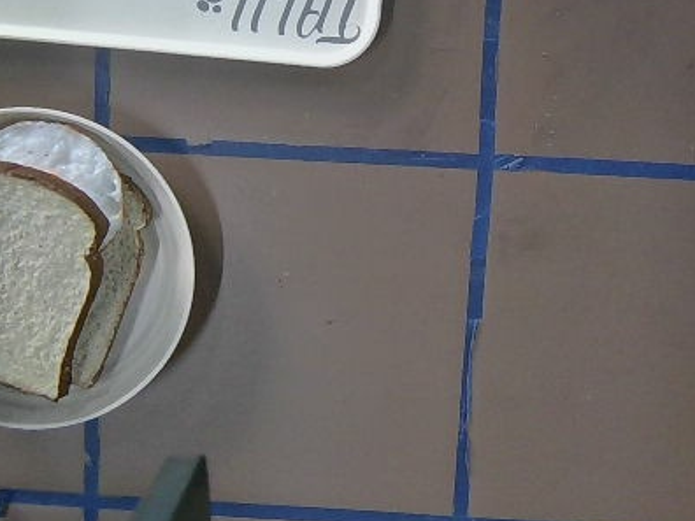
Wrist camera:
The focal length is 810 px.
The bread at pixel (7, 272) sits 0.408 metres from the gripper's fingertips.
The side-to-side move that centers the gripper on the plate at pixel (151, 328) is 0.163 metres to the left.
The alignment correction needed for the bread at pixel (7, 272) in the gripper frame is 0.243 metres to the left and 0.030 metres down.
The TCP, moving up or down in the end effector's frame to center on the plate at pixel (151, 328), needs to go 0.069 metres down.
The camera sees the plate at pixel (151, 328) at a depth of 0.506 metres.
